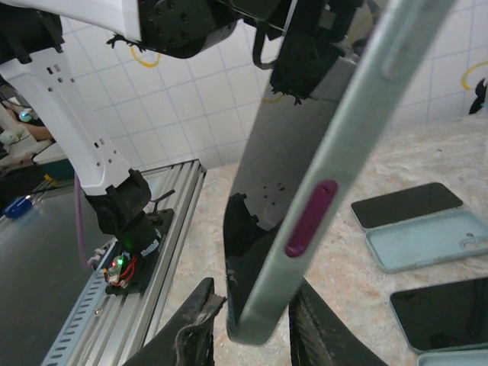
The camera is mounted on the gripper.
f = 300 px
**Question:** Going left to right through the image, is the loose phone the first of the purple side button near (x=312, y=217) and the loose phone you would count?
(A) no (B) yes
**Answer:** (A)

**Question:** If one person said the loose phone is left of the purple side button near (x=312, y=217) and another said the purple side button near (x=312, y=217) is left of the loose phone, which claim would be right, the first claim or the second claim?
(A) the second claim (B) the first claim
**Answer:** (A)

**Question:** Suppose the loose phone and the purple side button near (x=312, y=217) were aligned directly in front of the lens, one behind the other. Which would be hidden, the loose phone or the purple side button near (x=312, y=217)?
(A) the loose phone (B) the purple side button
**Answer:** (A)

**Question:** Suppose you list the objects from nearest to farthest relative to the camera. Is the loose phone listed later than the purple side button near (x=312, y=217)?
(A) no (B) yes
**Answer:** (B)

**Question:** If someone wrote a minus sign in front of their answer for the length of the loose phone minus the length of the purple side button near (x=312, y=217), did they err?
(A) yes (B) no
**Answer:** (A)

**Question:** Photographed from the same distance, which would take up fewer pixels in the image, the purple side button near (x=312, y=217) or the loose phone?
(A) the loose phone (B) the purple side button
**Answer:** (B)

